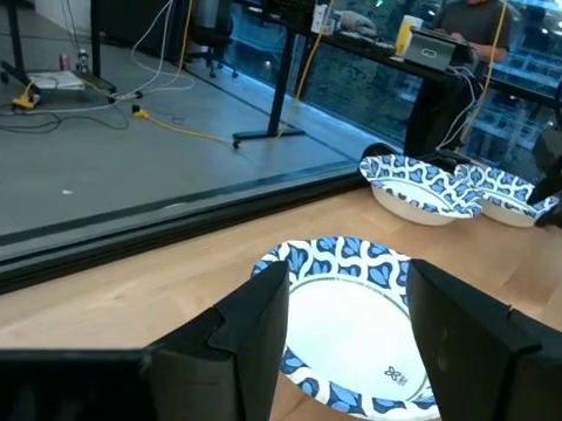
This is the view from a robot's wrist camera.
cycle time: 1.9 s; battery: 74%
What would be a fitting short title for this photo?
Robot gripper over patterned tableware
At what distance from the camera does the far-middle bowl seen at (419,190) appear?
58.2 cm.
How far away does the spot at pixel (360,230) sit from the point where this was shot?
46.4 cm.
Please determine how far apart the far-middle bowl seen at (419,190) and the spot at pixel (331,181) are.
15.2 cm.
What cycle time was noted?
The cycle time noted was 1.9 s.
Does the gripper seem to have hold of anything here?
It isn't clearly holding anything, though its open fingers are around a plate with a blue and white rim.
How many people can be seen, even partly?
One, partly visible
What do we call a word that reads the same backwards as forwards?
A palindrome
